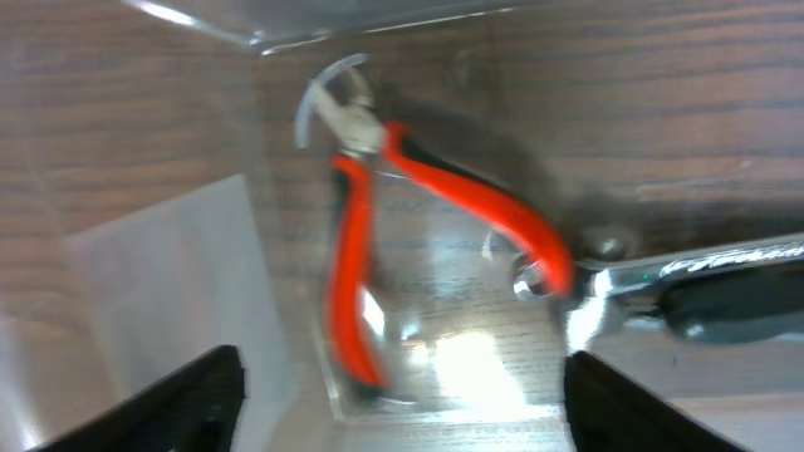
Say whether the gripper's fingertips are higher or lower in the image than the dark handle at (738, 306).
lower
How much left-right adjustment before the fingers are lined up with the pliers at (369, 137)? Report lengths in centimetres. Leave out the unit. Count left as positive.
1.2
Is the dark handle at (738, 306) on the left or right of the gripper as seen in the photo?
right
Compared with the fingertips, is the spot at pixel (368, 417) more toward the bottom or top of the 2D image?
bottom
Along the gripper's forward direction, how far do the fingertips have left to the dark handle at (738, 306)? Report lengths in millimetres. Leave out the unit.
36
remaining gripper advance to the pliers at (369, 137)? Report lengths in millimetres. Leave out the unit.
73
